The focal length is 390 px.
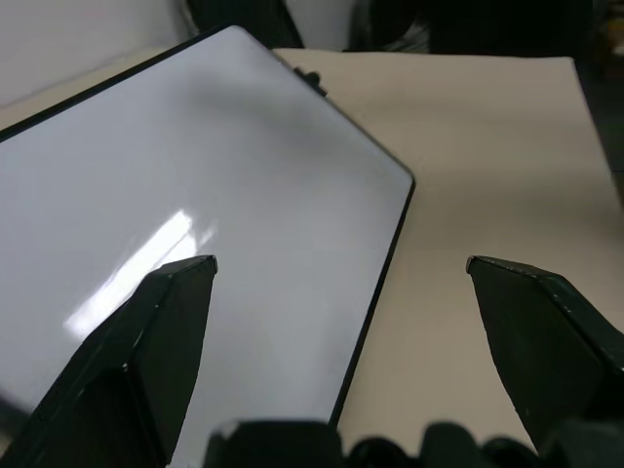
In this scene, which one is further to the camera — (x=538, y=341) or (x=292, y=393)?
(x=292, y=393)

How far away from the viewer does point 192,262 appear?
9.2cm

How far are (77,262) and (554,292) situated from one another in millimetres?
168

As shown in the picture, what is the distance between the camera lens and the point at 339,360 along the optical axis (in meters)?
0.201

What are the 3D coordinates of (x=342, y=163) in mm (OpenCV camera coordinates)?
(23, -56, 288)

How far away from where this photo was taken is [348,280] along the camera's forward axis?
232mm

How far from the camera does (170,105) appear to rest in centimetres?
22.7

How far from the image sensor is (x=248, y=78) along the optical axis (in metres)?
0.279

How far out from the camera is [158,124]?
21.6 centimetres

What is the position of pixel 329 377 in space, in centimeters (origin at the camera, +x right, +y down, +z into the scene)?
(0.8, 7.1, 19.3)

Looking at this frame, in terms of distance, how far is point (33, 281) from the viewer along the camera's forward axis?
146 mm

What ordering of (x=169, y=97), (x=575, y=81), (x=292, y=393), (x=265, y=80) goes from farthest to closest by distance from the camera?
(x=575, y=81) → (x=265, y=80) → (x=169, y=97) → (x=292, y=393)

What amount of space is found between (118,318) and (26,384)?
0.320 ft

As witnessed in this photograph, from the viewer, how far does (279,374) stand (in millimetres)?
181

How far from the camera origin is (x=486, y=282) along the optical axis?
0.097 metres

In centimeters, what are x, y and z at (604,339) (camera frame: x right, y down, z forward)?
(4.8, 1.7, 6.2)

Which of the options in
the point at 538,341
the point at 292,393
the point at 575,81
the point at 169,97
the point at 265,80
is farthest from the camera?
the point at 575,81

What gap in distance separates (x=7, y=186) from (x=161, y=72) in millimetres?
118

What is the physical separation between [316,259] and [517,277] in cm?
15.2

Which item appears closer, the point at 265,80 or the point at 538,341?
the point at 538,341

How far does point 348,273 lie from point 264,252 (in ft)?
0.183

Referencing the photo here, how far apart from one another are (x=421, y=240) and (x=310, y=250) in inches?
3.92

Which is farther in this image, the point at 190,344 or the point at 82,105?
the point at 82,105
